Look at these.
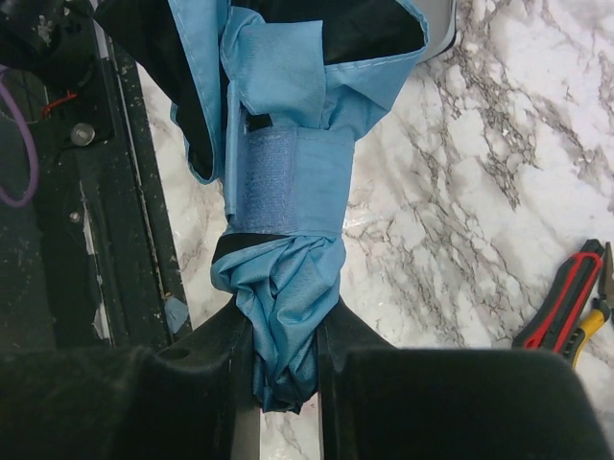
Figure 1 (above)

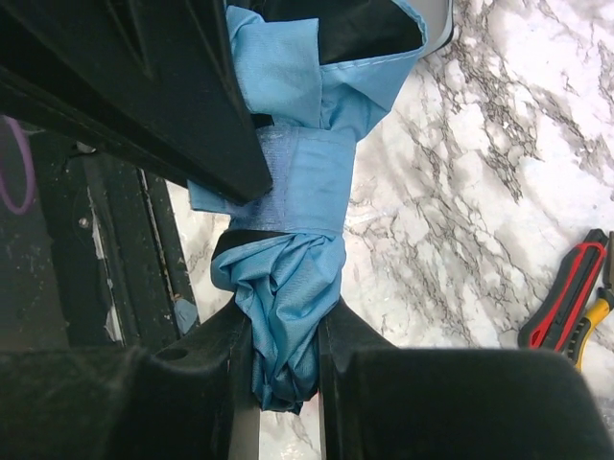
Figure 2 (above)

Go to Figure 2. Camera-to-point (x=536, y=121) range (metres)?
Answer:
0.427 metres
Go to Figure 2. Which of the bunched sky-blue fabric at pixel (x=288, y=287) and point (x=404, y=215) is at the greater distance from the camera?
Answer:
point (x=404, y=215)
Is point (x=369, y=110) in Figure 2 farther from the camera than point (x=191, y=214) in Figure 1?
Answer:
nope
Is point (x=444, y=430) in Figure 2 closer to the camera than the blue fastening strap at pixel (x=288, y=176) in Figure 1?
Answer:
yep
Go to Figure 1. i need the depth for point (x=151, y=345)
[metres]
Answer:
0.414 metres
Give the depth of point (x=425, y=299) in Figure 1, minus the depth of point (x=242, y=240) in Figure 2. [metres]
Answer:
0.300 metres
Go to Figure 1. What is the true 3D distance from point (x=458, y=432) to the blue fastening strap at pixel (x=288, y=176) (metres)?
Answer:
0.080 metres
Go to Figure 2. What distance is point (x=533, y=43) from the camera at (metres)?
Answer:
0.442 metres
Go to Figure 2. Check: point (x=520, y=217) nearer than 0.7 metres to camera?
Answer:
yep
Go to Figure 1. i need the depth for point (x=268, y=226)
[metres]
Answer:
0.101 metres
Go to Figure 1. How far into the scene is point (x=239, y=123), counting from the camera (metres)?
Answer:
0.099 metres
